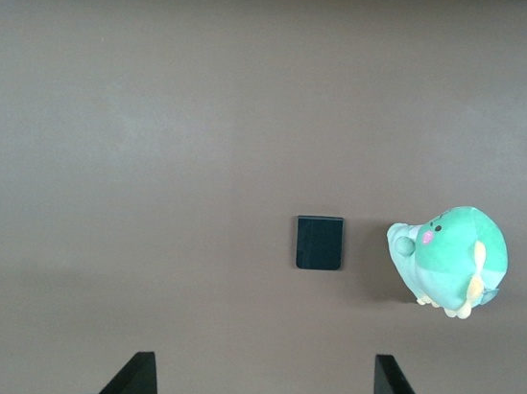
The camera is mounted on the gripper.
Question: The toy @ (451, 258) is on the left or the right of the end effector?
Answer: right

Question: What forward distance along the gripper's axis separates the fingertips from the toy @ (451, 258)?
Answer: 25.5cm

